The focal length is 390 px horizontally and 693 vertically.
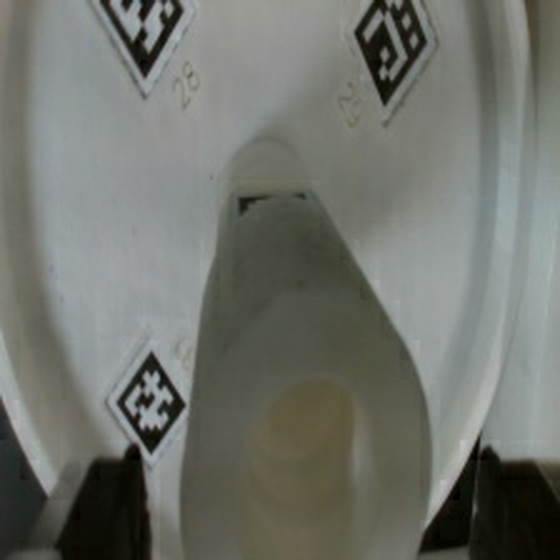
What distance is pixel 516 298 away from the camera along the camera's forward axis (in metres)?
0.16

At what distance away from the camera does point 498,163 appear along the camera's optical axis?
0.16 m

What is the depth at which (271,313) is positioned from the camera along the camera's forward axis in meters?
0.06

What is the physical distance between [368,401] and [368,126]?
0.329 feet

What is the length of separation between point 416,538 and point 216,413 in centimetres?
3.9

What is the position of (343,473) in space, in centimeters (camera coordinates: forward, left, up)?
(8.1, -1.2, -2.3)

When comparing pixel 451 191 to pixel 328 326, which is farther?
pixel 451 191

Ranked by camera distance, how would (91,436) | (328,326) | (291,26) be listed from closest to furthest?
(328,326) < (291,26) < (91,436)

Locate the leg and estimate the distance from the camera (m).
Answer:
(313,376), 0.064 m

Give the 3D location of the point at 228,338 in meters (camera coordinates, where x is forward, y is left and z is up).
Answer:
(0.064, 0.009, -0.006)

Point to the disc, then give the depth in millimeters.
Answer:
[88, 226], 151 millimeters

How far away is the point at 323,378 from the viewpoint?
6.5cm

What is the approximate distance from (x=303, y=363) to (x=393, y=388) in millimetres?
16

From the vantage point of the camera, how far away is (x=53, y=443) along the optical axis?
15.6cm

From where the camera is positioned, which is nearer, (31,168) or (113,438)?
(31,168)

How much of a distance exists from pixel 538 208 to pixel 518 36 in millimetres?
38

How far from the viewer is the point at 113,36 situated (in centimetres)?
13.9

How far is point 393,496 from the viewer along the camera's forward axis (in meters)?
0.07

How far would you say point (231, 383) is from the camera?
0.205ft
